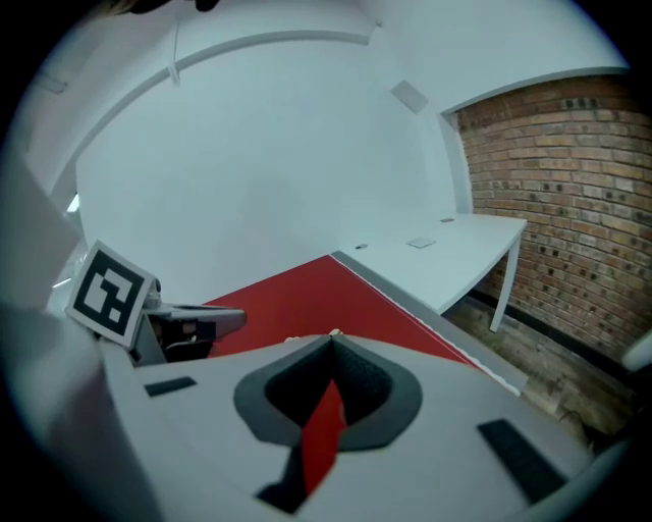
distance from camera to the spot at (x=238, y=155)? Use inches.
23.1 inches.
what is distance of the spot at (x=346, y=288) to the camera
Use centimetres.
47.0 centimetres.
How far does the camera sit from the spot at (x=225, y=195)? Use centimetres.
61.7 centimetres.
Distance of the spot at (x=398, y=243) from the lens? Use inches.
26.0 inches.
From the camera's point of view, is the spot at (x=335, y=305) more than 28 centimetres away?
Yes.
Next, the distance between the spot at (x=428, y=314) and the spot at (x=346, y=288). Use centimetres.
24.7 centimetres.
